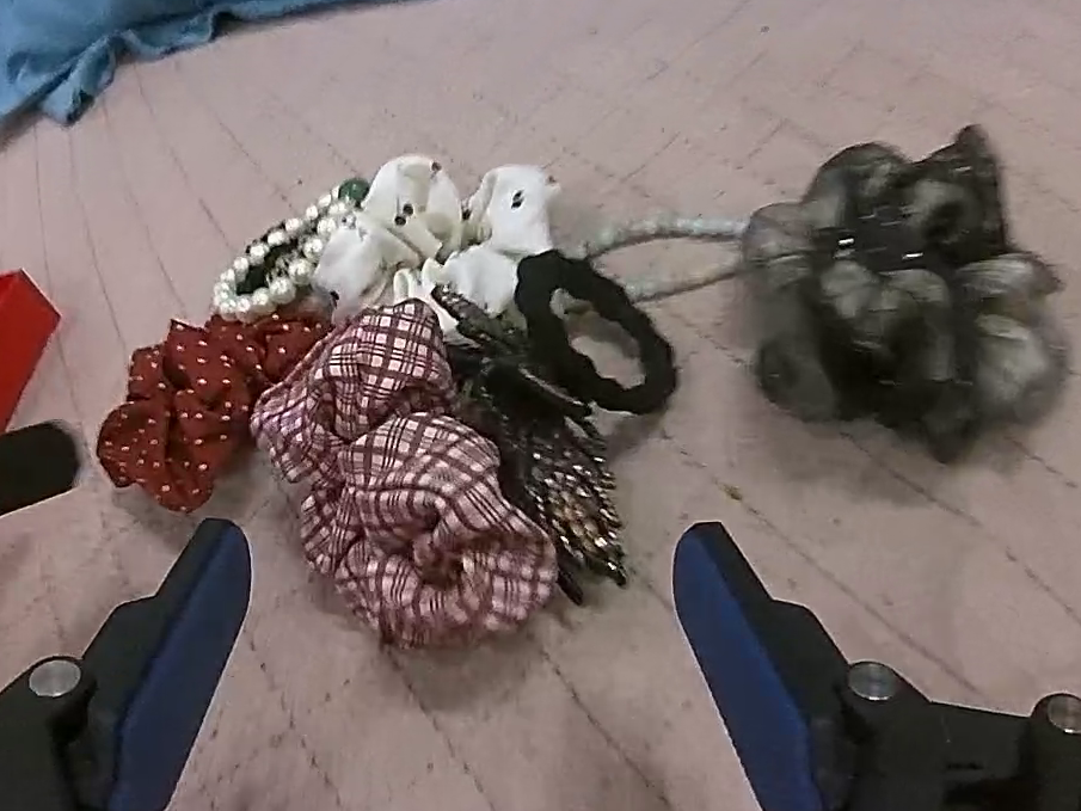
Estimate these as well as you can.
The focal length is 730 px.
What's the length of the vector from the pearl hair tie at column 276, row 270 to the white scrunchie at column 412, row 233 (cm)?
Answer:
4.9
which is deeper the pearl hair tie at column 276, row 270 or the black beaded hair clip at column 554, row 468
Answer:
pearl hair tie
